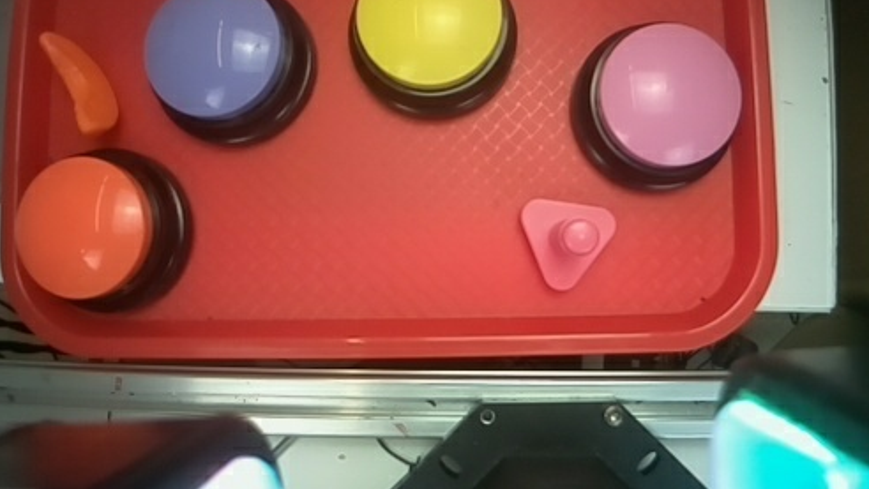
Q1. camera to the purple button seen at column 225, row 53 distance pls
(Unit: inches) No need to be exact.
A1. 10

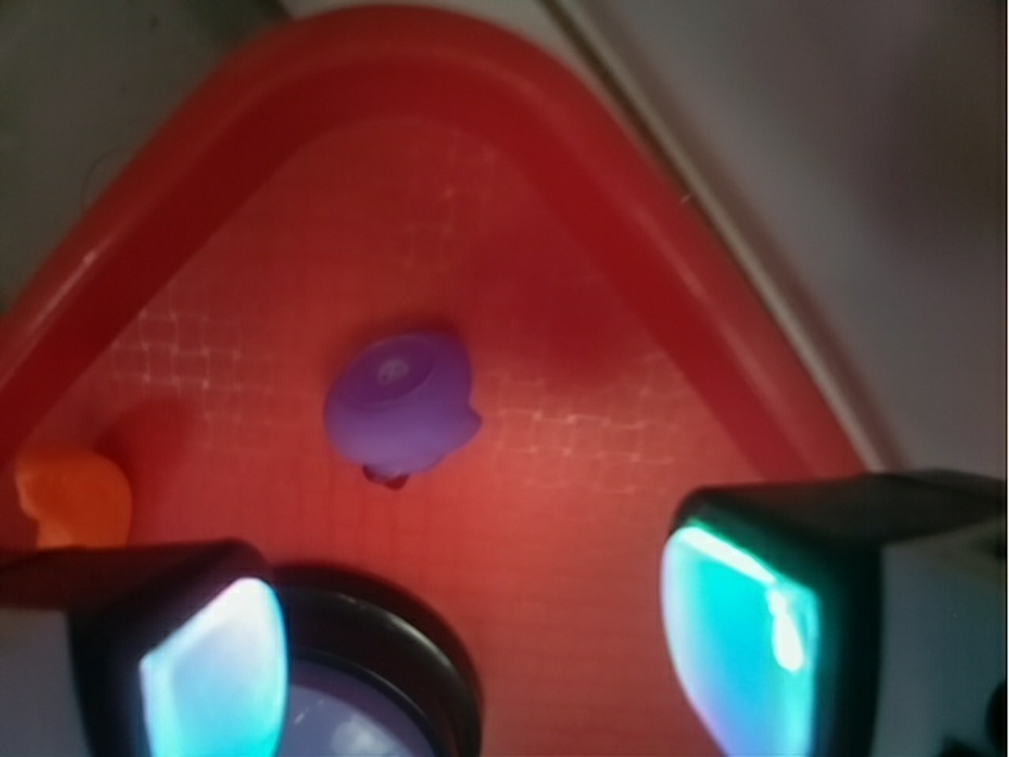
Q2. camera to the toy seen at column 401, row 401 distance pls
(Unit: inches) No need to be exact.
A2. 4

